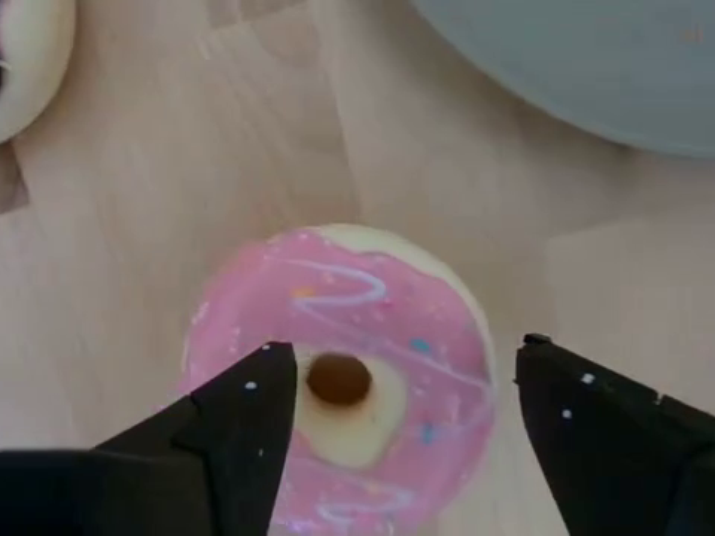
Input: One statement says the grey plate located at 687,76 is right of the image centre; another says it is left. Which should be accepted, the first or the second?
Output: The first
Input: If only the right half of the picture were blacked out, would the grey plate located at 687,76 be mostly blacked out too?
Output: Yes
